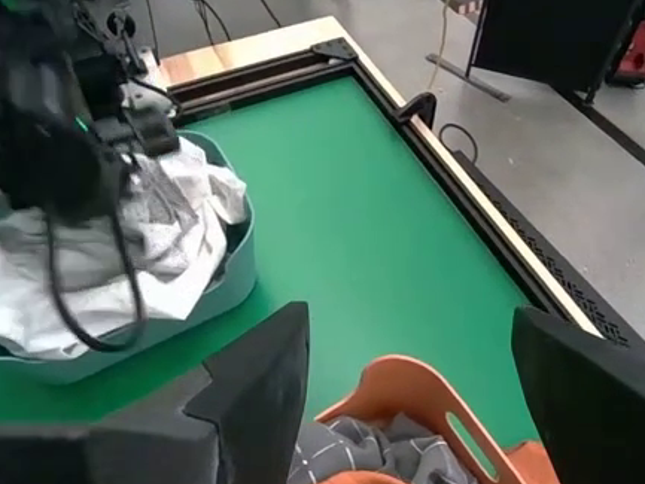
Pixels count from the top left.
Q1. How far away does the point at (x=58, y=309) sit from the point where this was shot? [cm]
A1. The depth is 42.0 cm.

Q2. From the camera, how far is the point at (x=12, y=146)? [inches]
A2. Maybe 11.8 in.

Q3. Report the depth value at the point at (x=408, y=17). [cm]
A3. Somewhere near 255.4 cm.

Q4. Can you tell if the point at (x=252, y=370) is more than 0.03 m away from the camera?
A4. Yes

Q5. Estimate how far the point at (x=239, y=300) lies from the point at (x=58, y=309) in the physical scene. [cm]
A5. roughly 17.8 cm

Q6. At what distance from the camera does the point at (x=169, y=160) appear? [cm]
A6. Maybe 48.5 cm.

